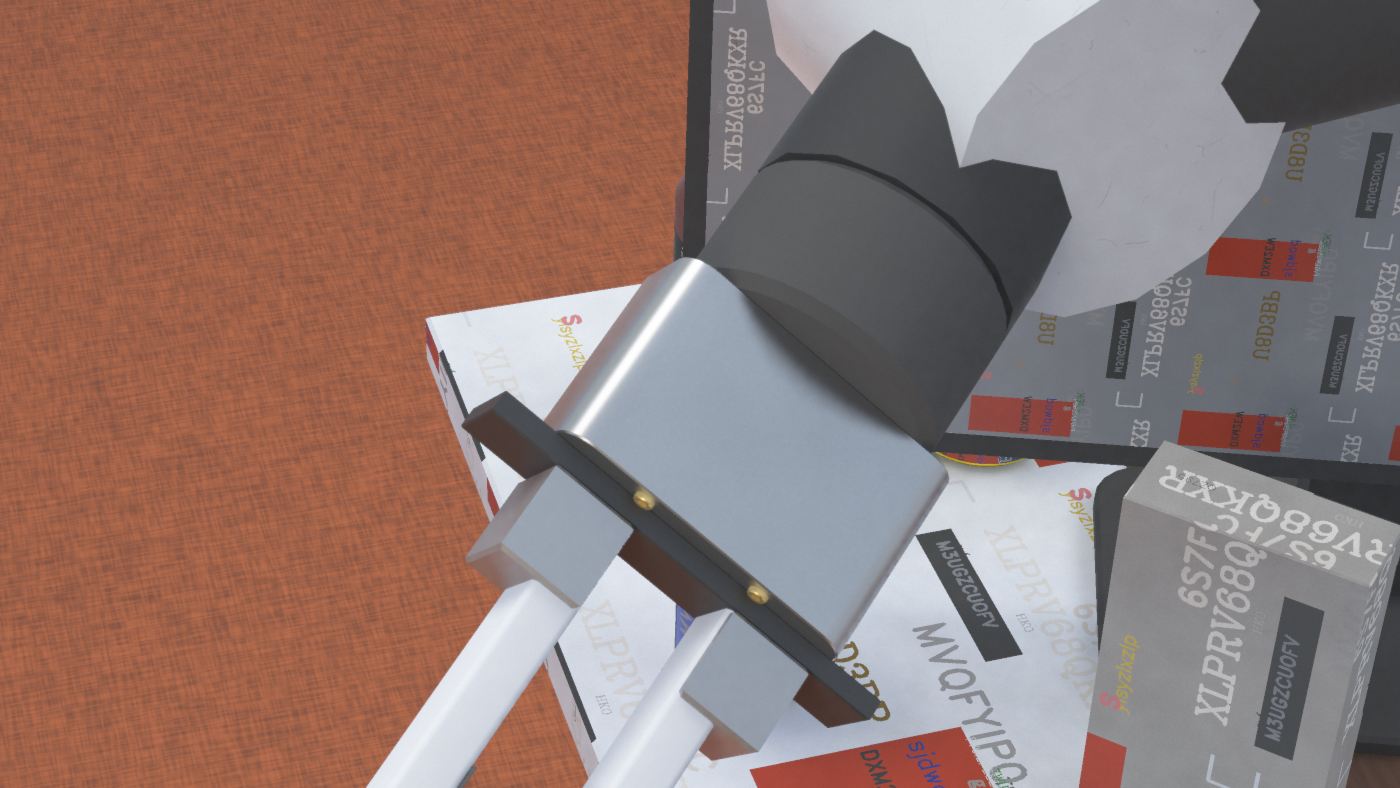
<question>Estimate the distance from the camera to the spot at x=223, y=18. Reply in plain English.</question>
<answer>Measured from the camera, the spot at x=223, y=18 is 3.41 metres away.</answer>
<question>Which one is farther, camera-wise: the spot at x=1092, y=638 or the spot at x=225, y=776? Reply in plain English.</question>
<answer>Between the spot at x=1092, y=638 and the spot at x=225, y=776, the one lying at greater depth is the spot at x=225, y=776.</answer>
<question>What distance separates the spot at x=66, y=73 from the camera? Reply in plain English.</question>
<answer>The camera depth at the spot at x=66, y=73 is 3.30 metres.</answer>
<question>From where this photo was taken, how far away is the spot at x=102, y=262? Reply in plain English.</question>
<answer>Along the camera's viewing axis, the spot at x=102, y=262 is 3.02 metres out.</answer>
